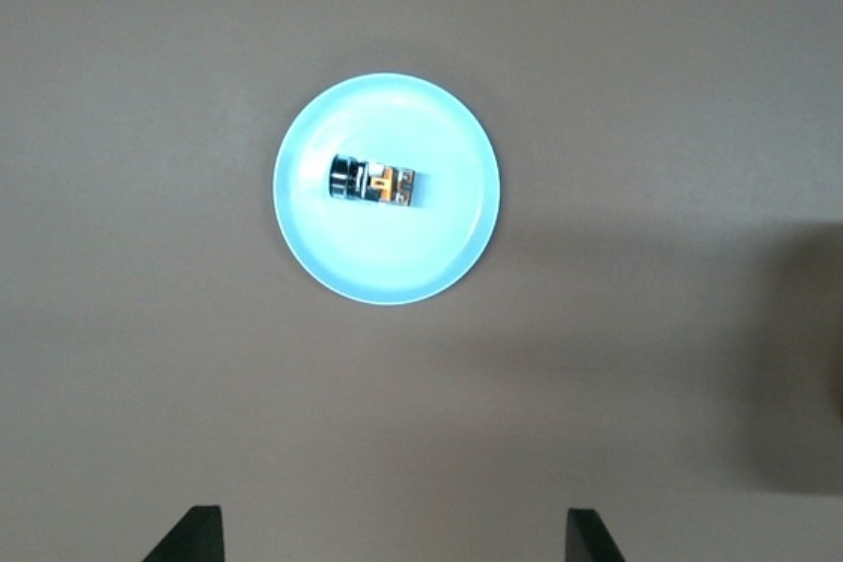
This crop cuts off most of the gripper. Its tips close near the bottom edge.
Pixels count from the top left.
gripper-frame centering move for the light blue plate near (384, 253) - 3.0 cm left; 8.9 cm up
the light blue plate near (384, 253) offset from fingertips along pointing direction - 34.5 cm
